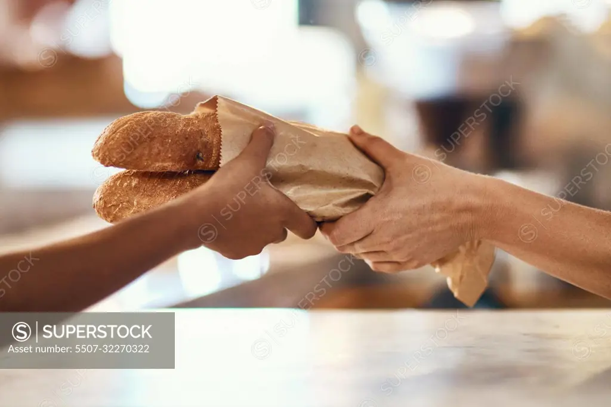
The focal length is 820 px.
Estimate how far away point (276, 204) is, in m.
0.854
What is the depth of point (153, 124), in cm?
82.6
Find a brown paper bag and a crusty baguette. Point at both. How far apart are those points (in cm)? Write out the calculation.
Brown paper bag: at (333, 181), depth ≈ 89.6 cm
Crusty baguette: at (161, 143), depth ≈ 82.3 cm
Offset in the image plane ≈ 17.9 cm
Depth offset = 89.6 - 82.3 = 7.3 cm
Straight-line distance = √(offset in the image plane² + depth offset²) = √(17.9² + 7.3²) = 19.3 cm
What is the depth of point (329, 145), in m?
0.902
